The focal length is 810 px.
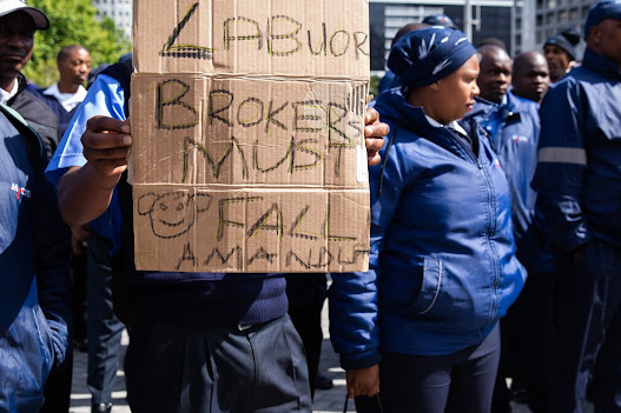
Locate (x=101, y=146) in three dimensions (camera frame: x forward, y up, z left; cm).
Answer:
(209, 15, 53)

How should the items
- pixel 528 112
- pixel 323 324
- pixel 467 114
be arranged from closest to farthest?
pixel 467 114 < pixel 528 112 < pixel 323 324

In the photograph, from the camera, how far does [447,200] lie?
3.16 m

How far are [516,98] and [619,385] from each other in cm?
207

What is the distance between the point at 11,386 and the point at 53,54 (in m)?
54.9

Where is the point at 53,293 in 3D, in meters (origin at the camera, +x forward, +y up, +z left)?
(2.60, -0.27, 0.81)

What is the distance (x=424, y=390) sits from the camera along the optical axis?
10.4 feet

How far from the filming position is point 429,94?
11.0 ft

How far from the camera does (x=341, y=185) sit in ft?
7.10

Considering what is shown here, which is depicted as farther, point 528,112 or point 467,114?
point 528,112

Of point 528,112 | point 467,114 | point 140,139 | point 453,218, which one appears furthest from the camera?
point 528,112

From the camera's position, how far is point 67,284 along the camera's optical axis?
266cm

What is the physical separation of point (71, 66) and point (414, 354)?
612 cm

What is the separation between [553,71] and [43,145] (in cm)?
643

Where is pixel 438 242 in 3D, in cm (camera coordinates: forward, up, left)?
(315, -14, -50)

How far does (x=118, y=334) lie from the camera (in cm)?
547

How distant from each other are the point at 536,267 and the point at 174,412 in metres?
3.13

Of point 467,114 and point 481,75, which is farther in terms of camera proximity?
point 481,75

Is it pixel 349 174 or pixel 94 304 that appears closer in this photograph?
pixel 349 174

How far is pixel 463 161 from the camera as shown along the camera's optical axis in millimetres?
3265

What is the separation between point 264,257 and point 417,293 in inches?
44.2

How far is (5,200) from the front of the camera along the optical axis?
2385 mm

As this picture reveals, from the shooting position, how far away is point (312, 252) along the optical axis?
2.18 m
